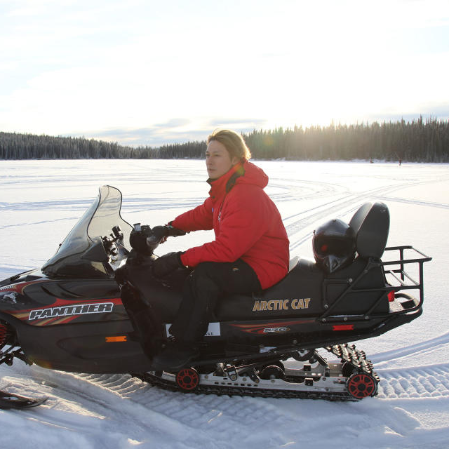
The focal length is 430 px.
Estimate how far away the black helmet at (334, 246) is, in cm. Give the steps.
Edge pixels: (332, 219), (332, 272)
Real size ≈ 35.2 cm
Apparent size = 272 - 219 = 53 px
Distance from the camera = focal length * real size / apparent size = 430 * 35.2 / 53 = 285.6 cm
